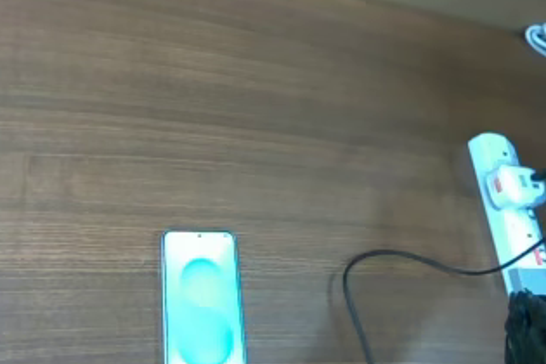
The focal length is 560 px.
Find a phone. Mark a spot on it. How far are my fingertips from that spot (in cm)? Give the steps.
Where the fingertips would meet: pixel (250, 318), depth ≈ 9.5 cm
Phone: pixel (203, 304), depth ≈ 49.3 cm
Forward = object depth - fingertip depth = 49.3 - 9.5 = 39.8 cm
Right of the fingertips ≈ -4.5 cm
Down from the fingertips ≈ 12.8 cm
Total distance = √(forward² + right² + down²) = √(39.8² + (-4.5)² + 12.8²) = 42.0 cm
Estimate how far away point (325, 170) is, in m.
0.624
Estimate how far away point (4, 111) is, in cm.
51.2
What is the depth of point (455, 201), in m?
0.681
